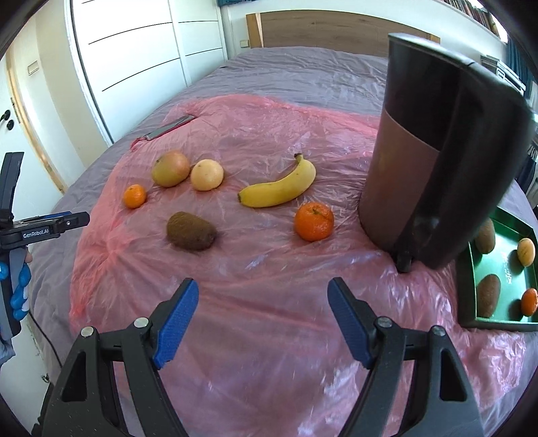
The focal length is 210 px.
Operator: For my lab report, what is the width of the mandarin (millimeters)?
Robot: 48 millimeters
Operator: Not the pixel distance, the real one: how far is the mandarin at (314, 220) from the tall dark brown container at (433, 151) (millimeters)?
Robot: 150 millimeters
